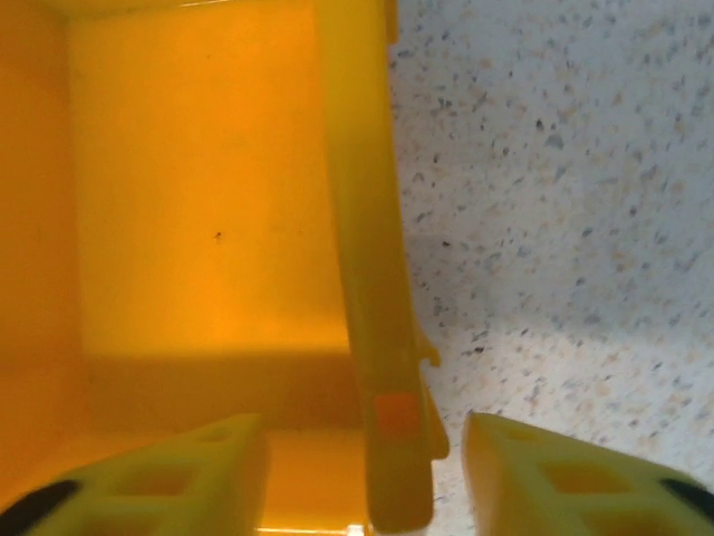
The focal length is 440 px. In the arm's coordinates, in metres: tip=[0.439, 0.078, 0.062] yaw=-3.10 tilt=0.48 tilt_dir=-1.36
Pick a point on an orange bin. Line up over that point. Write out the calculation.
Orange bin: at (357, 223)
Spot straight below the gripper: (365, 434)
Gap right in the picture ≈ 0.001 m
Gap up in the picture ≈ 0.042 m
Picture right, in the arm's axes = (cos(yaw), sin(yaw)) = (cos(-3.10), sin(-3.10)) = (-0.999, -0.042)
Picture up, in the arm's axes = (-sin(yaw), cos(yaw)) = (0.042, -0.999)
Move = gap right * picture right + gap up * picture up = 0.001 * (-0.999, -0.042) + 0.042 * (0.042, -0.999) = (0.001, -0.042) m
Target = tip + move = (0.439, 0.078) + (0.001, -0.042) = (0.440, 0.036) m
Length of the move = sqrt(0.001^2 + (-0.042)^2) = 0.042 m
Lined up before moving (within 0.02 m)? 0.042 >= 0.02, so no
